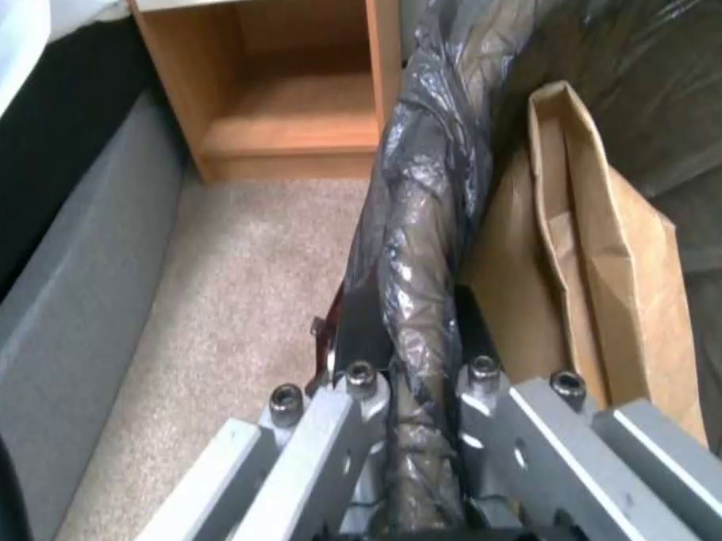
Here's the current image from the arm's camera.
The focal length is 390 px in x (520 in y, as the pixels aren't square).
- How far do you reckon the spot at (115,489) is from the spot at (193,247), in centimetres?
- Approximately 32.8 cm
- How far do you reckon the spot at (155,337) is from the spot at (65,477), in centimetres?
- Approximately 18.7 cm
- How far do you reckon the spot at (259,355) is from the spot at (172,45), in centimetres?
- Approximately 44.6 cm
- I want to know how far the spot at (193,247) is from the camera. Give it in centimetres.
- Approximately 74.4 cm
